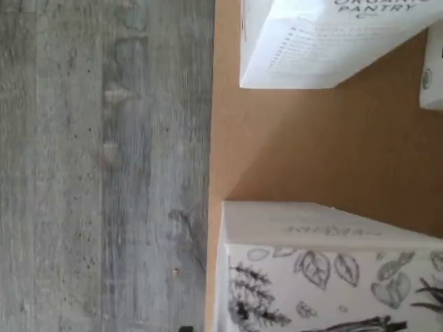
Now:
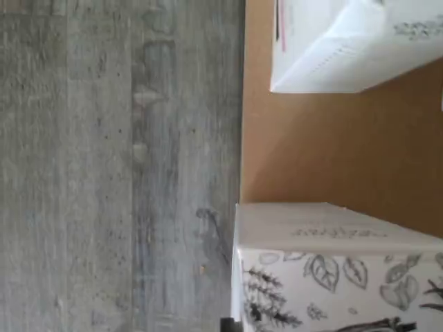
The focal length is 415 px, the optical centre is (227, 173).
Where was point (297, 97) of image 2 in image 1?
[268, 93]
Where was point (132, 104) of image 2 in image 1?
[103, 102]
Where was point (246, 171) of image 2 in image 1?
[215, 170]
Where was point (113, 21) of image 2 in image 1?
[83, 16]
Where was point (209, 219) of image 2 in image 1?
[182, 221]
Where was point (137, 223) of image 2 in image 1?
[107, 224]
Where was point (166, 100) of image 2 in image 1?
[138, 98]
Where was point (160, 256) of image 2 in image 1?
[131, 259]
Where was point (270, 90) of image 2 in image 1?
[240, 85]
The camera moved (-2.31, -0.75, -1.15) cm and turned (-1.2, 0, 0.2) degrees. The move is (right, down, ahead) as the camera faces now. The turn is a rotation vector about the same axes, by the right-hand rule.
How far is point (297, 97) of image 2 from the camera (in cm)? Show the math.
Same point in image 1: (268, 93)
Lens distortion: small
Corrected for the turn = (268, 93) rotated by (1.2, 0, -0.2) degrees = (268, 84)
Shift in x = 268 - 297 = -29 px
Pixels from centre = 268 - 227 = 41 px
Depth = (focal length * move right - pixels from centre * move ahead) / shift = (415 * (-2.31) - 41 * (-1.15)) / (-29) = (-958.65 - (-47.15)) / (-29) = -911.5 / (-29) = 31.4 cm
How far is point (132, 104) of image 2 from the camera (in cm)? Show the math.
Same point in image 1: (103, 102)
Lens distortion: small
Corrected for the turn = (103, 102) rotated by (1.2, 0, -0.2) degrees = (102, 93)
Shift in x = 102 - 132 = -30 px
Pixels from centre = 102 - 227 = -125 px
Depth = (focal length * move right - pixels from centre * move ahead) / shift = (415 * (-2.31) - (-125) * (-1.15)) / (-30) = (-958.65 - 143.75) / (-30) = -1102.4 / (-30) = 36.7 cm
